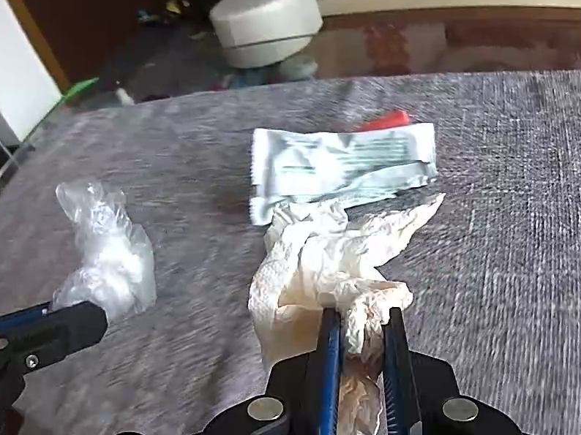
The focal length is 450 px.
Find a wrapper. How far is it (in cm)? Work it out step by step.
Pixel: (343, 165)
Opposite edges: (250, 177), (438, 170)
Size in pixels = √((438 - 250)² + (177 - 170)²) = 188 px
Real size ≈ 13.2 cm
Depth = focal length × real size / size in pixels = 450 × 13.2 / 188 = 31.6 cm
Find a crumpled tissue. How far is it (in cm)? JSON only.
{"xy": [336, 260], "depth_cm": 13.6}
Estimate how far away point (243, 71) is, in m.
1.363
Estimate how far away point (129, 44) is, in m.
2.050
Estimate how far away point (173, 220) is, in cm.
36.2
